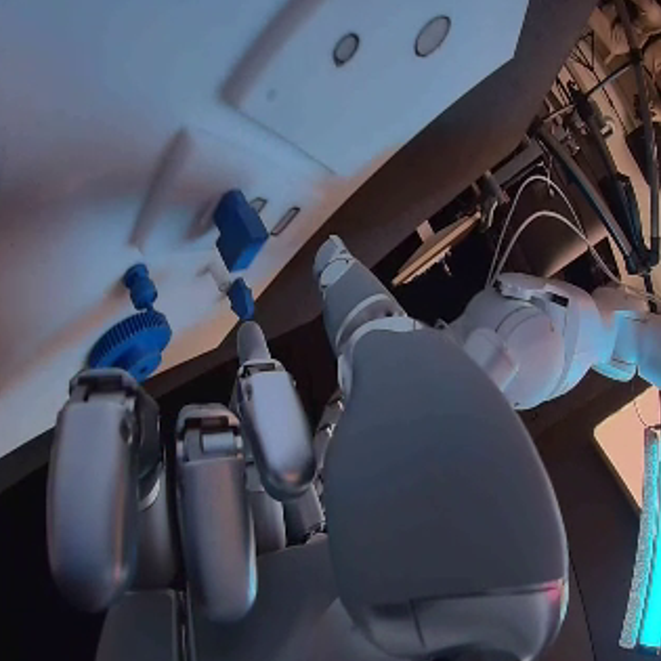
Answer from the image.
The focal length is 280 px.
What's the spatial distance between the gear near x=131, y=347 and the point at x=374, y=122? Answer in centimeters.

18.0 centimeters

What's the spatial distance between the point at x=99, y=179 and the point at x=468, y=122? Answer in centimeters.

31.1 centimeters

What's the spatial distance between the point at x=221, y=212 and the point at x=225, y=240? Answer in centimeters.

1.2 centimeters

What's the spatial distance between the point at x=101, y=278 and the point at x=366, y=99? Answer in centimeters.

14.4 centimeters

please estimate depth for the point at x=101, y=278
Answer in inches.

4.2 inches

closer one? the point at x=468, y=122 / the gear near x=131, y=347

the gear near x=131, y=347

